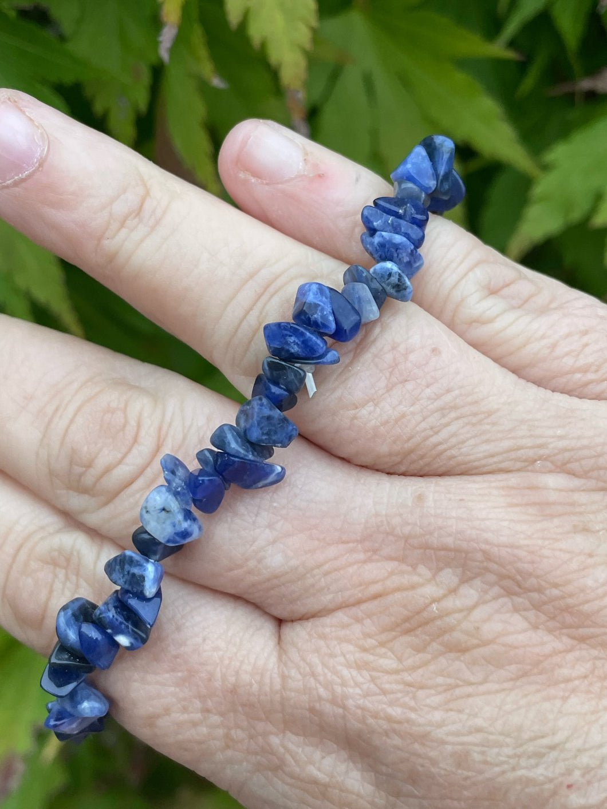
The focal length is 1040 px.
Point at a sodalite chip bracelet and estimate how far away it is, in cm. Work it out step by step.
Position in the image: (247, 435)
Opposite edges: (44, 721), (453, 147)
Size in the image = √((453 − 44)² + (721 − 147)²) = 705 px
True size ≈ 8.3 cm
Depth = focal length × true size / size in the image = 1040 × 8.3 / 705 = 12.2 cm
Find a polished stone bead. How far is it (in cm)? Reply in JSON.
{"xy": [249, 472], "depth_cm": 12.2}
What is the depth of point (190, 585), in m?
0.131
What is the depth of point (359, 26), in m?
0.157
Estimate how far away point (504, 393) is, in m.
0.130
